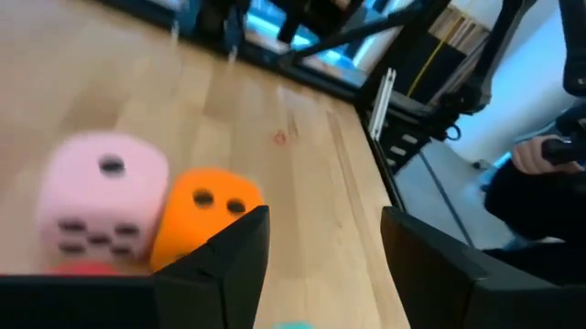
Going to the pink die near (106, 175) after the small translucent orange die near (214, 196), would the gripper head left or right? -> Left
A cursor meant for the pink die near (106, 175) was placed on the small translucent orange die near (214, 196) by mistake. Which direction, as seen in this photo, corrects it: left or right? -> Left
